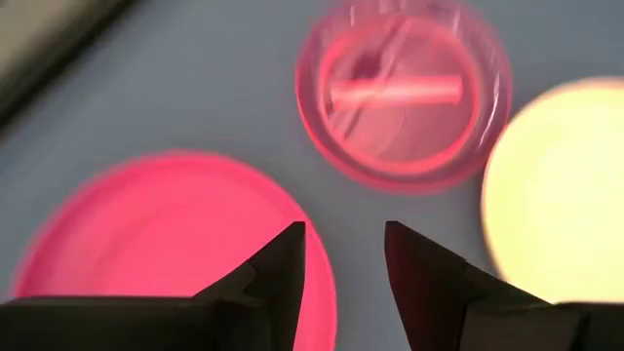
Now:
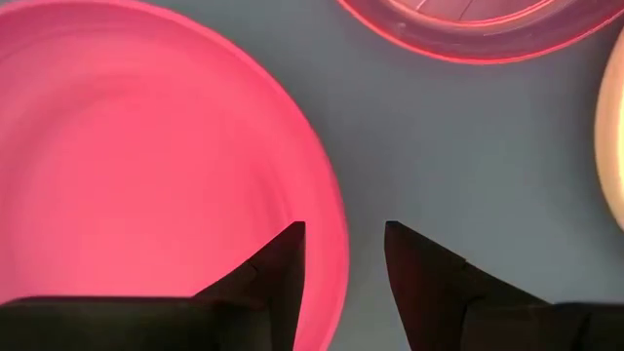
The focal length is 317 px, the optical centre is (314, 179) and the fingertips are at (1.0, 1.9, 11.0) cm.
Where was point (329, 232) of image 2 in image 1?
[322, 294]
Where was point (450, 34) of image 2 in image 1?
[391, 173]
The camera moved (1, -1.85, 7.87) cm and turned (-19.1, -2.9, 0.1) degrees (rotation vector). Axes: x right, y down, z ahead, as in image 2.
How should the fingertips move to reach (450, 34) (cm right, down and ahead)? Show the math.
Same point in image 1: (391, 173)
Lens distortion: small
Corrected for the turn = (391, 173) rotated by (19.1, 2.9, -0.1) degrees = (414, 61)
Parallax in x = 414 - 450 = -36 px
Pixels from centre = 414 - 314 = 100 px
Depth = (focal length * move right - pixels from centre * move ahead) / parallax = (317 * 1 - 100 * 7.87) / (-36) = (317 - 787) / (-36) = -470 / (-36) = 13.1 cm
Right of the camera = (x - centre x) * depth / focal length = (450 - 314) * 13.1 / 317 = 5.6 cm
Down from the camera = (y - centre y) * depth / focal length = (34 - 179) * 13.1 / 317 = -6.0 cm
From the fingertips = (right, down, depth) - fingertips = (5.6, -6.0, 13.1) - (1.0, 1.9, 11.0) = (4.6, -7.9, 2.1) cm
Between the fingers? no
